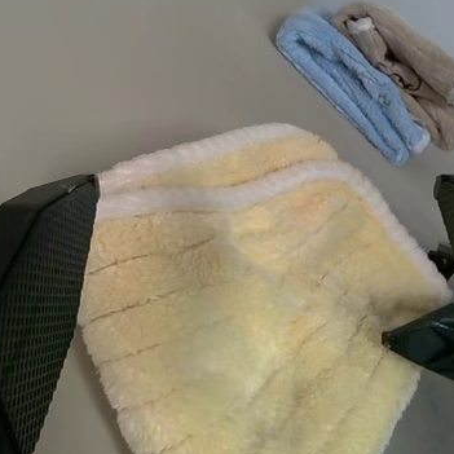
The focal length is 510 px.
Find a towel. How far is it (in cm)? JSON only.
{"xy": [364, 95], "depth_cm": 45.3}
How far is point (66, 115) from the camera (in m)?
0.210
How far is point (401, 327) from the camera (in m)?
0.206
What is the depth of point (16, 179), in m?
0.174
